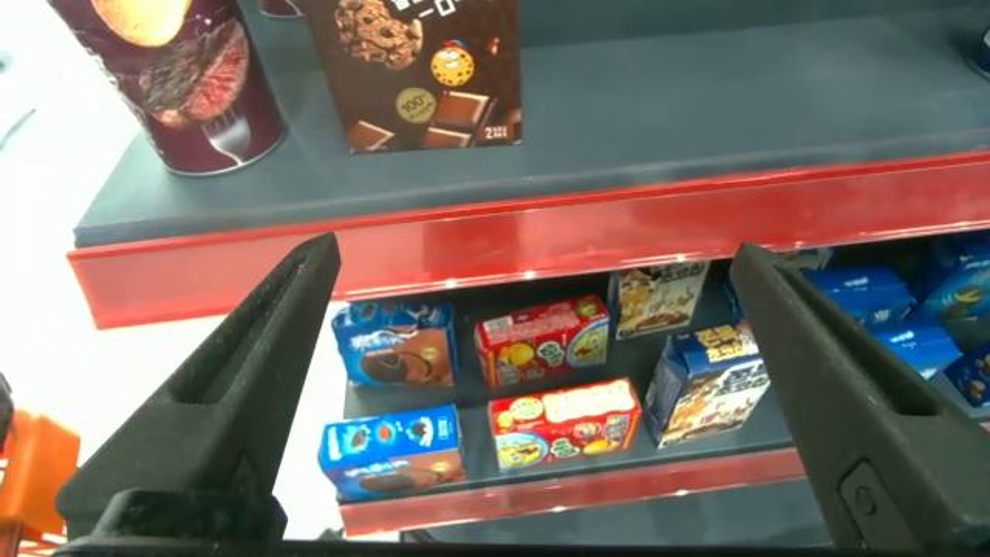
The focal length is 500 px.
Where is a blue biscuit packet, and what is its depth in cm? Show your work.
Location: (390, 455)
Edge pixels: (321, 464), (459, 444)
Apparent span = sqrt((459 - 321)^2 + (464 - 444)^2) = 139 px
Real span ≈ 14.4 cm
Depth = focal length * real span / apparent span = 500 * 14.4 / 139 = 51.8 cm
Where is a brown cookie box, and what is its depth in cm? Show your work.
Location: (418, 54)
Edge pixels: (327, 76), (519, 70)
Apparent span = sqrt((519 - 327)^2 + (76 - 70)^2) = 192 px
Real span ≈ 9.7 cm
Depth = focal length * real span / apparent span = 500 * 9.7 / 192 = 25.3 cm
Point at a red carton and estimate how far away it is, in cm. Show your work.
Location: (548, 339)
Edge pixels: (481, 355), (608, 326)
Apparent span = sqrt((608 - 481)^2 + (355 - 326)^2) = 130 px
Real span ≈ 15.7 cm
Depth = focal length * real span / apparent span = 500 * 15.7 / 130 = 60.4 cm
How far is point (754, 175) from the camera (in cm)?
26.6
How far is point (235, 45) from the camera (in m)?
0.240
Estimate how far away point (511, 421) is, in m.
0.544
